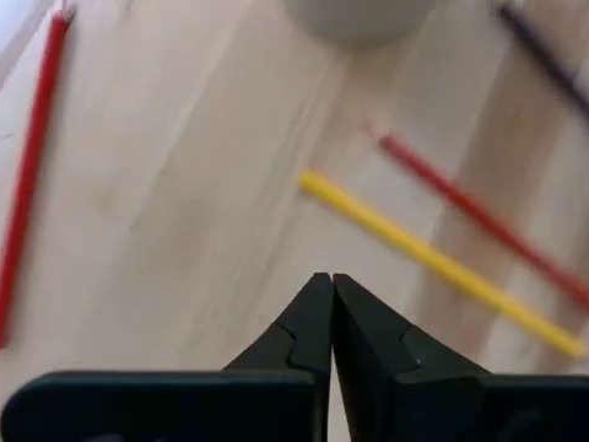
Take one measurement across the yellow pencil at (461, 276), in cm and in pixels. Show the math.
Real size ~ 16.4 cm
Edges: (302, 176), (584, 354)
Size in pixels = sqrt((584 - 302)**2 + (354 - 176)**2) = 333 px
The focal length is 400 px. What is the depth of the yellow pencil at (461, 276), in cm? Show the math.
Distance = focal length * real size / size in pixels = 400 * 16.4 / 333 = 19.7 cm
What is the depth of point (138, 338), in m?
0.181
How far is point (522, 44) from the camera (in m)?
0.217
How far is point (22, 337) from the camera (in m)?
0.177
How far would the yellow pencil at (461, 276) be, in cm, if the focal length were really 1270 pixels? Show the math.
Distance = focal length * real size / size in pixels = 1270 * 16.4 / 333 = 62.5 cm
